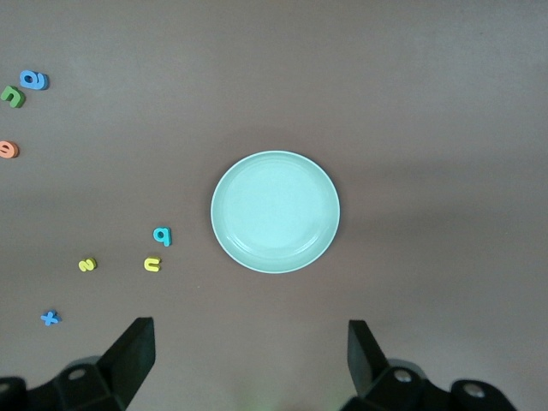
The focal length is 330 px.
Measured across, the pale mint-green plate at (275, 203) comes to 198 millimetres.
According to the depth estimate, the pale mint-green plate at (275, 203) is 526 millimetres from the camera.
